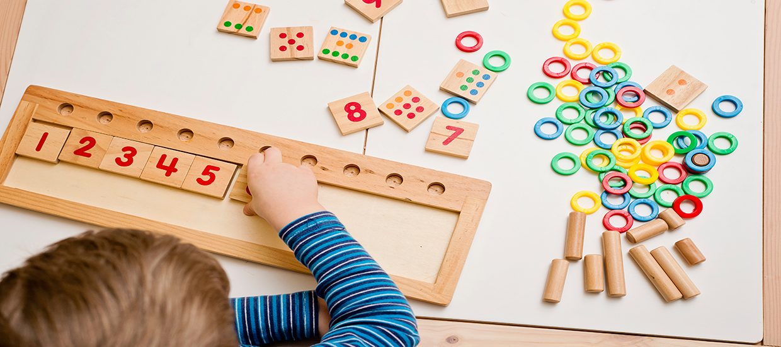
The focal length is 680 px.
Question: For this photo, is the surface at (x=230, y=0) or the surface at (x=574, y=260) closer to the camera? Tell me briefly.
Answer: Should be the surface at (x=574, y=260).

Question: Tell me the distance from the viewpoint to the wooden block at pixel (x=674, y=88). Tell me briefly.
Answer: Close to 586mm.

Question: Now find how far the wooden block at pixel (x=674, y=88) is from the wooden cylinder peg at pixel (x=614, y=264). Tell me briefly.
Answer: Straight line: 175mm.

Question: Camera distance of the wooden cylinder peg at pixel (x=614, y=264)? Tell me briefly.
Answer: Estimated at 516mm.

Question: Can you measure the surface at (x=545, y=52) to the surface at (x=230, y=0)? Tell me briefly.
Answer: Close to 296mm.

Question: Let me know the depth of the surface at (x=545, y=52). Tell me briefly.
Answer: I'd estimate 612mm.

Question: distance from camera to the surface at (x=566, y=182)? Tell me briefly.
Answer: It's roughly 556mm from the lens.

